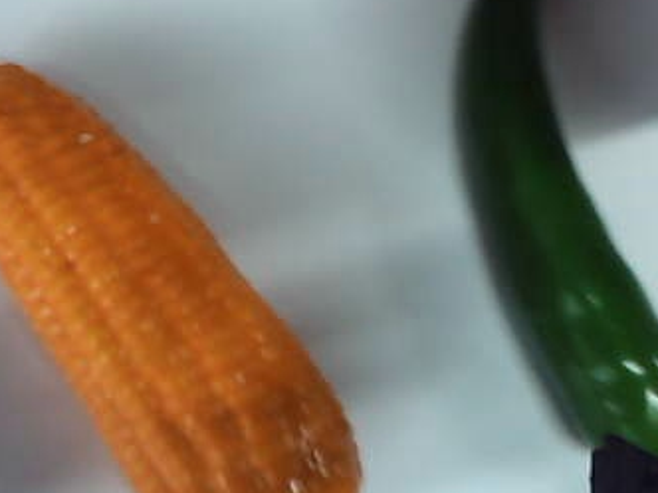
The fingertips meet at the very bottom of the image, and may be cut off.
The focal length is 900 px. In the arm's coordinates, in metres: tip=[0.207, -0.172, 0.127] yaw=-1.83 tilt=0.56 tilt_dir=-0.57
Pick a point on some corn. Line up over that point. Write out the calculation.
Corn: pixel (222, 424)
Spot straight below the gripper: (249, 463)
Gap right in the image ≈ -0.005 m
Gap up in the image ≈ 0.008 m
Image right, in the arm's axes = (cos(yaw), sin(yaw)) = (cos(-1.83), sin(-1.83)) = (-0.256, -0.967)
Image up, in the arm's axes = (-sin(yaw), cos(yaw)) = (0.967, -0.256)
Move = gap right × image right + gap up × image up = -0.005 × (-0.256, -0.967) + 0.008 × (0.967, -0.256) = (0.009, 0.003) m
New position = tip + move = (0.207, -0.172) + (0.009, 0.003) = (0.216, -0.169) m
Distance to move = √(0.009² + 0.003²) = 0.009 m
Lined up before the move (within 0.02 m)? 0.009 < 0.02, so yes
